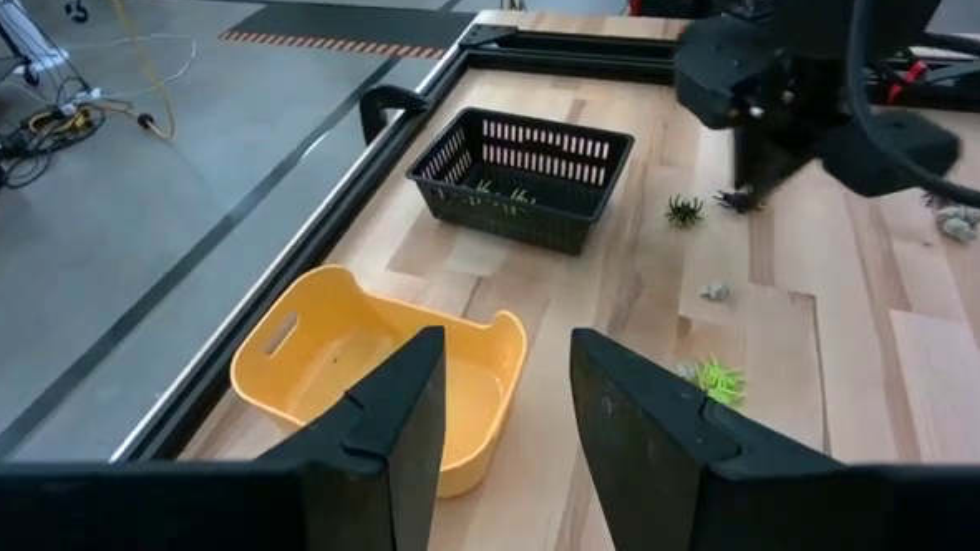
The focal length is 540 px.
how far is the small black plastic spider at (682, 216) away from the gripper tips 0.371 meters
